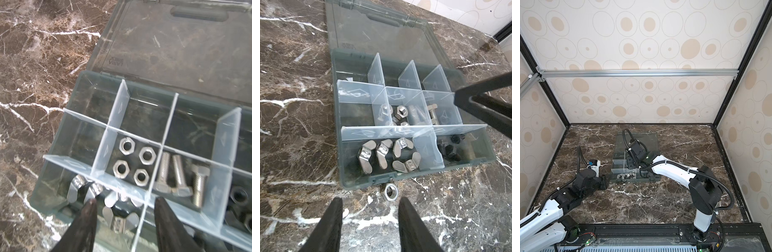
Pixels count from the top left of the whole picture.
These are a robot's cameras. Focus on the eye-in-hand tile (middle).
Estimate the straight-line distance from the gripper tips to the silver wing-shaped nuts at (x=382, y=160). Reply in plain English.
Approximately 12.9 centimetres.
